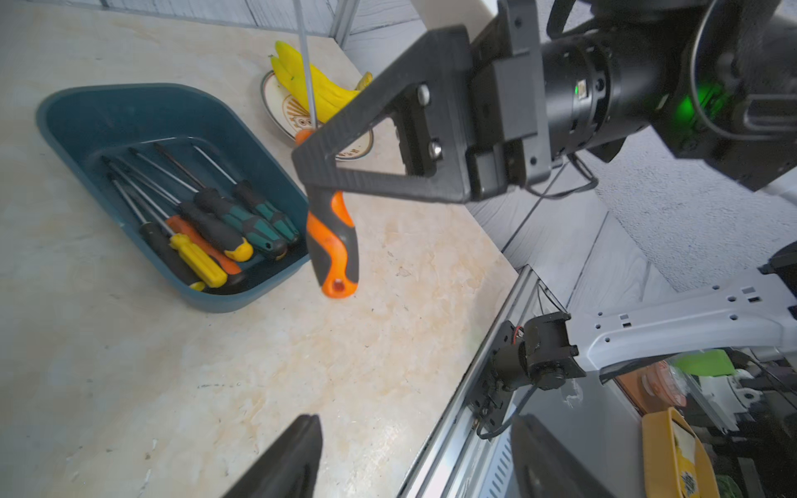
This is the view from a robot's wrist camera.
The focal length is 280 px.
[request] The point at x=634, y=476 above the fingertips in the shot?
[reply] no
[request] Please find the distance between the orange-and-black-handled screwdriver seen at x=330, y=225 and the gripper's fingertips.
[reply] 83 mm
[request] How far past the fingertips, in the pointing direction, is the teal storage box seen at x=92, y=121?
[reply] 251 mm
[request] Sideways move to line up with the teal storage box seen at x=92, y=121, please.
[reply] left by 319 mm
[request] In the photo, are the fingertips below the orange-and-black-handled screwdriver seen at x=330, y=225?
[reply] yes
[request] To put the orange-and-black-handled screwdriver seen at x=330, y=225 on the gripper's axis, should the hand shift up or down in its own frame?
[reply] up
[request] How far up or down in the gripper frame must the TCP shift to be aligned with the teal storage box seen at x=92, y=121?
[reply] up by 80 mm
